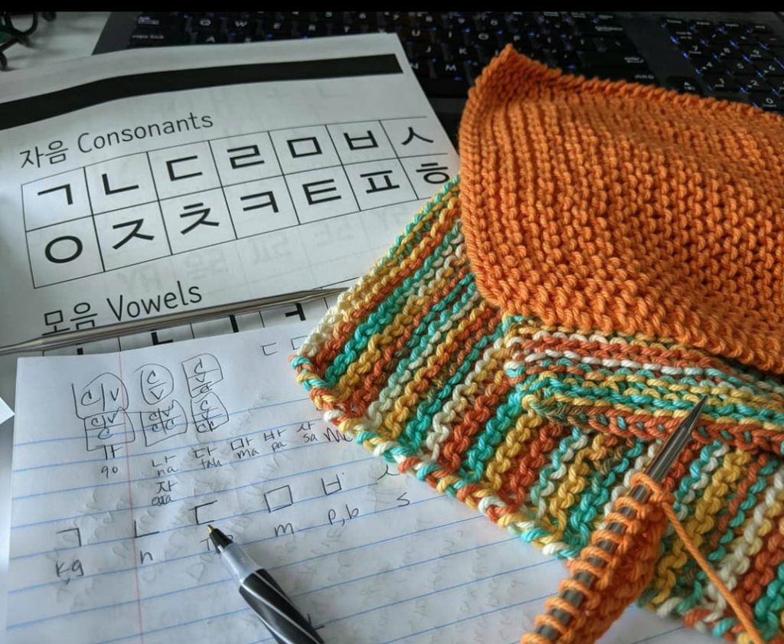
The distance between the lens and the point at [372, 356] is 0.301 meters.
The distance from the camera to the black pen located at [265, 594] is 0.252 meters.
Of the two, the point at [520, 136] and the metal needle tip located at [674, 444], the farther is the point at [520, 136].
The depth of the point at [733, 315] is 0.302 meters.
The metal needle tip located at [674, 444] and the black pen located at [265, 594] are 0.117 meters apart.
